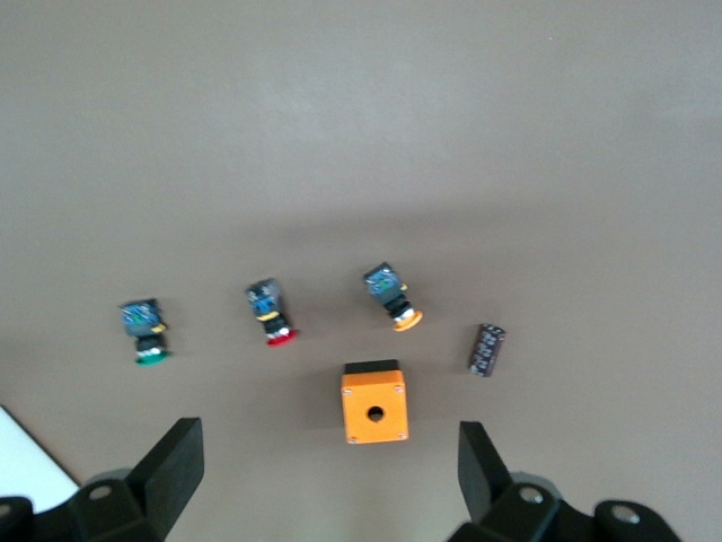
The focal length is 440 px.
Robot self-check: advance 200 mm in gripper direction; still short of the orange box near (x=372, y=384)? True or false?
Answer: true
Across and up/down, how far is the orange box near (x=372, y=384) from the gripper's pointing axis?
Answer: right by 25 mm / down by 112 mm
